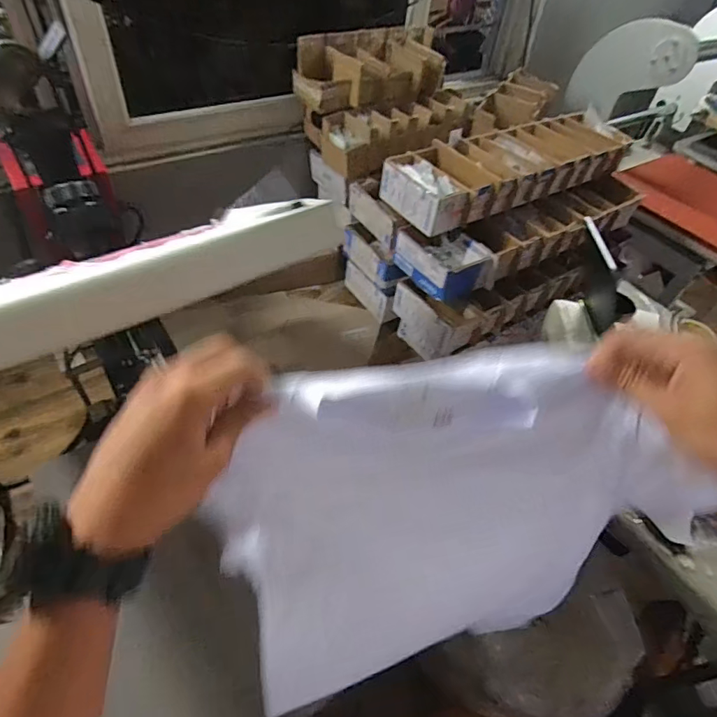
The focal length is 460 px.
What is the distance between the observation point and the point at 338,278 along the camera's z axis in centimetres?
115.3

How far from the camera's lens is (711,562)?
29.56 inches

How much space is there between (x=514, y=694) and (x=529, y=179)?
1.035 m

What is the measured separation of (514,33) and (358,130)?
707mm

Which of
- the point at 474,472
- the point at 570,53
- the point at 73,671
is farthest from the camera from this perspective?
the point at 570,53

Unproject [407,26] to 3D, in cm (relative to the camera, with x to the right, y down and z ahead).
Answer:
(11.3, -76.3, 106.7)

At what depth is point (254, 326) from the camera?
1001 mm

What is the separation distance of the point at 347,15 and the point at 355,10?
2.6 cm

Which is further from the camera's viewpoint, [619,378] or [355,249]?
[355,249]

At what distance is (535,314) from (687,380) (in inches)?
28.30

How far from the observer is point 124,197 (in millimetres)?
894

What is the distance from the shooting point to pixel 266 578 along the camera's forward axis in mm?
359

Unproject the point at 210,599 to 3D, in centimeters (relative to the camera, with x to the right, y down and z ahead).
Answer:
(-17.2, 28.1, 54.2)

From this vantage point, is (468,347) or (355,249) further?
(355,249)

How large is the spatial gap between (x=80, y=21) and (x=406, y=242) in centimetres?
62.7

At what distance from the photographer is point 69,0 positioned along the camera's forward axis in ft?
2.312

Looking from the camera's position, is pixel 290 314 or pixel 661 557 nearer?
pixel 661 557

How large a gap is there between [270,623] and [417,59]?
1.083 metres

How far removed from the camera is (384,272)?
3.104ft

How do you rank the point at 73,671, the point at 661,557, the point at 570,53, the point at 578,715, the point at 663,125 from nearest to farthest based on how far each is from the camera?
the point at 73,671 → the point at 661,557 → the point at 578,715 → the point at 570,53 → the point at 663,125

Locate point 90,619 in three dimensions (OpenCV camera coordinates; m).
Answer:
(-0.136, 0.133, 0.236)

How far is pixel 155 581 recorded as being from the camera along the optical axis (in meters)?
0.527

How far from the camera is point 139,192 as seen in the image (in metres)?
0.916
